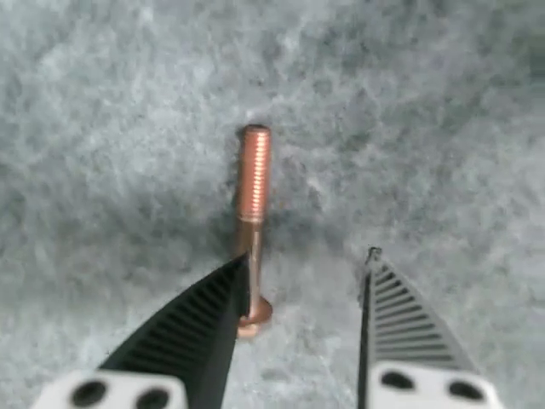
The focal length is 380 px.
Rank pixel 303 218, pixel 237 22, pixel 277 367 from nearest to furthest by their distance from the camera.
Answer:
pixel 237 22, pixel 303 218, pixel 277 367

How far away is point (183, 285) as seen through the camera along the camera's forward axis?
14.6 cm

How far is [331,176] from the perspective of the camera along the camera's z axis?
12.8 centimetres

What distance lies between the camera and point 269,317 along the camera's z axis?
0.480 ft

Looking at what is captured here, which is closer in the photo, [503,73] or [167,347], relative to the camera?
[167,347]

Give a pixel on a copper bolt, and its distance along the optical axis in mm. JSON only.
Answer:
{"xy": [253, 184], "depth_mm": 126}

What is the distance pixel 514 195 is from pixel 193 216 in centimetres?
10.9

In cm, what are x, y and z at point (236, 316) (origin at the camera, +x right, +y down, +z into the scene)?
(-1.1, 3.4, 11.6)

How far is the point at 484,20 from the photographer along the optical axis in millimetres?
108

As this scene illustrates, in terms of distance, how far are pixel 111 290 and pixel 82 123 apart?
6.4 cm

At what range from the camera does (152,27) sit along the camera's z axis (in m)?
0.112

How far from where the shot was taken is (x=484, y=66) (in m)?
0.112

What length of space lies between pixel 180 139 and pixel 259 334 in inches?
3.26

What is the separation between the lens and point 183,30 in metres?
0.112

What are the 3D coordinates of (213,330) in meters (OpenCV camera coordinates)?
(-0.015, 0.032, 0.097)

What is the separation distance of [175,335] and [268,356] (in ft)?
0.247

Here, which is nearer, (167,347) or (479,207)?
(167,347)

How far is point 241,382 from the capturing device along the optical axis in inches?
6.45
